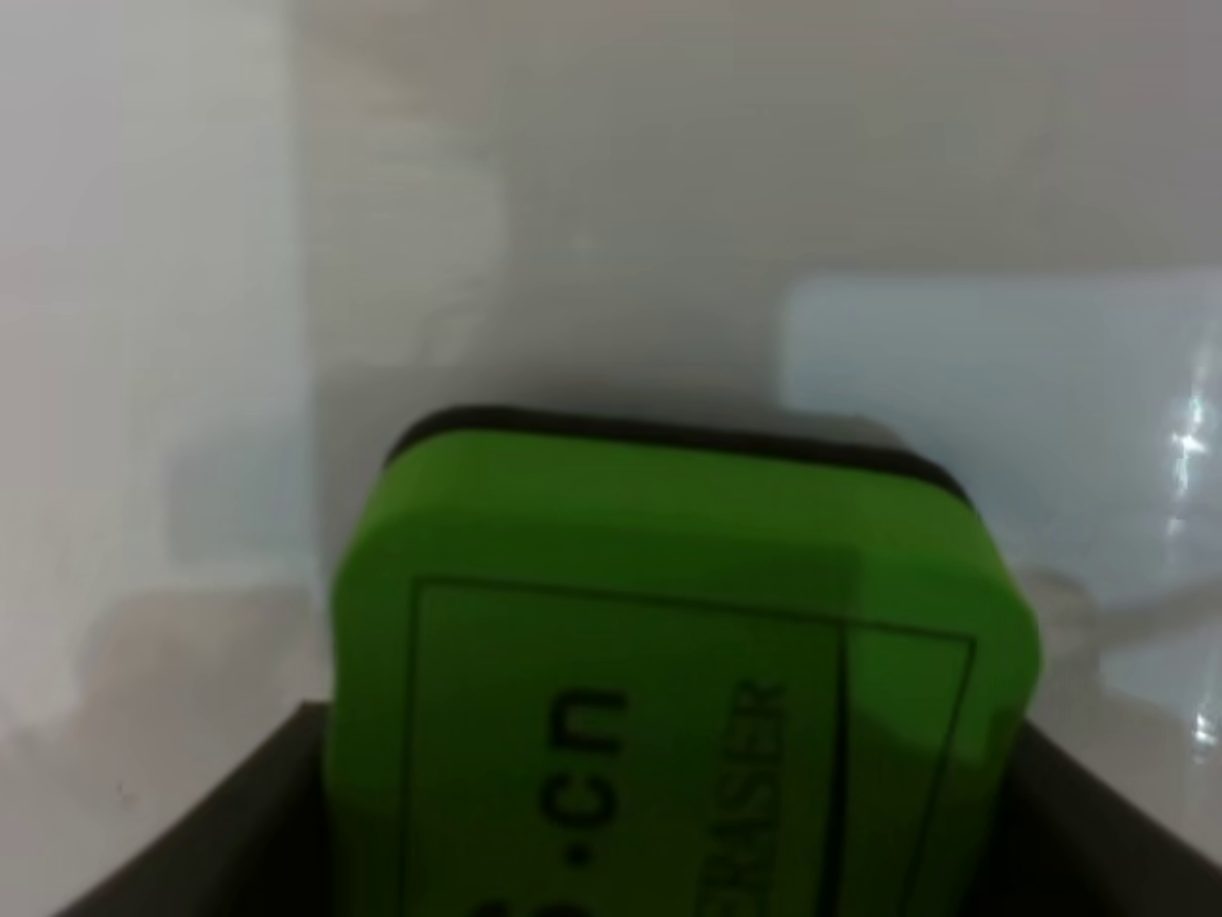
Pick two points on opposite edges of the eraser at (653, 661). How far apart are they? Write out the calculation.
Actual size: about 5.8 cm
Edge pixels: (335, 661), (1039, 661)
Size in the image = 1039 - 335 = 704 px
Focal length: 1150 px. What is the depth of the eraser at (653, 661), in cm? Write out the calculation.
Distance = focal length * actual size / size in the image = 1150 * 5.8 / 704 = 9.5 cm
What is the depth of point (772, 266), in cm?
12.1
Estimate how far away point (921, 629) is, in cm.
9.4
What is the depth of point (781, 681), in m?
0.10
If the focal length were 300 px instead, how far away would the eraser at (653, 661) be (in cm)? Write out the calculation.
Distance = focal length * actual size / size in the image = 300 * 5.8 / 704 = 2.5 cm
